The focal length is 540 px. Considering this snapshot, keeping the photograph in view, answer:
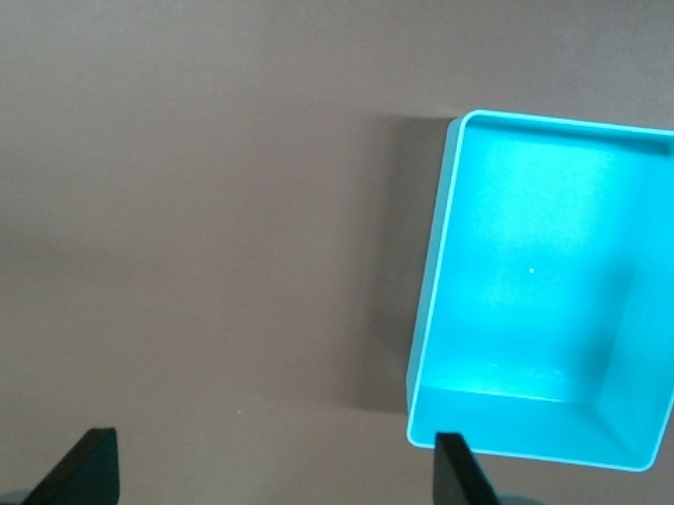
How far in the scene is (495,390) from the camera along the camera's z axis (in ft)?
2.016

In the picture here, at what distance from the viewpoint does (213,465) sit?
2.141 ft

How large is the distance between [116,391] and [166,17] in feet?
1.380

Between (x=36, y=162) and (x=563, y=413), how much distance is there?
2.052 feet

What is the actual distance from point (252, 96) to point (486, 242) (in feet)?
0.931

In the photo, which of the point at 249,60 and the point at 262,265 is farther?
the point at 262,265

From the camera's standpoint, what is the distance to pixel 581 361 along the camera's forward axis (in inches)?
23.83

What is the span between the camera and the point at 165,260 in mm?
581

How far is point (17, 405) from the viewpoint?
63.4 centimetres

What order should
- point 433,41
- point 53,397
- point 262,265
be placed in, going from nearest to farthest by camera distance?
point 433,41, point 262,265, point 53,397

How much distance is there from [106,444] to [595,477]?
66.5 cm

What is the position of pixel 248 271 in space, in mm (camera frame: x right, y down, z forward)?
(-96, 21, 584)

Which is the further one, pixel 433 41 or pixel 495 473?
pixel 495 473

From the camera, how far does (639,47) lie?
0.520m

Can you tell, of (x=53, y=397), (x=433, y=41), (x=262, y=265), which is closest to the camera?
(x=433, y=41)

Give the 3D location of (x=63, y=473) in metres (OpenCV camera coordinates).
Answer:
(-0.063, 0.051, 0.121)

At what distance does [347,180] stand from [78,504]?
45.9 cm

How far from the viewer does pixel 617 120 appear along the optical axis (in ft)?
1.767

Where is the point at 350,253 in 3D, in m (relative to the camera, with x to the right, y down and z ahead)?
(0.014, 0.001, 0.578)

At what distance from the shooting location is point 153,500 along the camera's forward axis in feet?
2.193

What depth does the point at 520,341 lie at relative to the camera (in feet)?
1.968

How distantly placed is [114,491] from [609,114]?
549 millimetres

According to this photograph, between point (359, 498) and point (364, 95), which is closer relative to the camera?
point (364, 95)
